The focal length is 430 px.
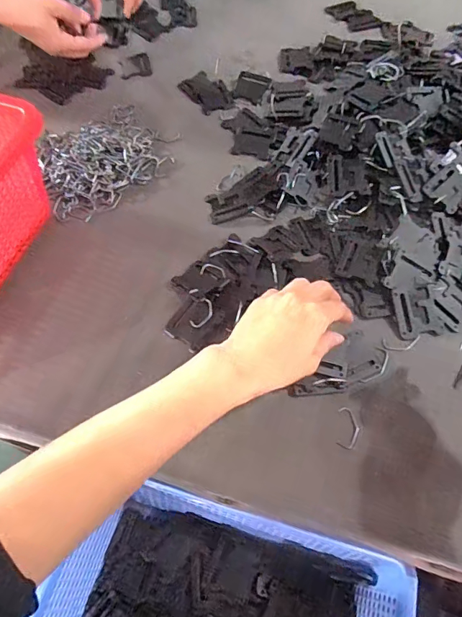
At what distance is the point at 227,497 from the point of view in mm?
366

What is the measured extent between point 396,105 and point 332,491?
0.455 meters

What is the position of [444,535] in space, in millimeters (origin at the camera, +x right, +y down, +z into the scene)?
(173, 184, 347)

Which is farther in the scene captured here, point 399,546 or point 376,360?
point 376,360

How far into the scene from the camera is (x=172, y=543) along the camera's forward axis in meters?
0.431

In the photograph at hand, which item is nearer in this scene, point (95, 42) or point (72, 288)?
point (72, 288)

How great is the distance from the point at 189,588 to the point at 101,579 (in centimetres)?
9.1

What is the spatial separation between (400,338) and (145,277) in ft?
0.877

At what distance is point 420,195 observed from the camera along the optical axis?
0.475 meters

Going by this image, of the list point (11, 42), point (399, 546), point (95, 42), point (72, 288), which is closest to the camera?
point (399, 546)

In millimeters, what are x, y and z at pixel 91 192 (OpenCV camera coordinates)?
(-167, -139, 514)

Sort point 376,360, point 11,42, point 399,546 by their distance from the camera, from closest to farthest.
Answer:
point 399,546 → point 376,360 → point 11,42

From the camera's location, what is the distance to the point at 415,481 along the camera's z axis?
0.366 m

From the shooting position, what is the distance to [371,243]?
461 mm

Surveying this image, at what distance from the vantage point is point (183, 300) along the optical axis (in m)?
0.437

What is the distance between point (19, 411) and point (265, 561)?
0.900ft

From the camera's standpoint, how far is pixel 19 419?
0.383 metres

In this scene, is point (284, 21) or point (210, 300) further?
point (284, 21)

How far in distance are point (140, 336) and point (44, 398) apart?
0.341 ft

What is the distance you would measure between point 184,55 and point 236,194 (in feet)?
1.010

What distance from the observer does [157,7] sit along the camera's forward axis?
2.342ft

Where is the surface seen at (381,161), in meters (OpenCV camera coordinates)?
(0.171, -0.168, 0.488)

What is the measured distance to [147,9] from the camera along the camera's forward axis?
71.0cm
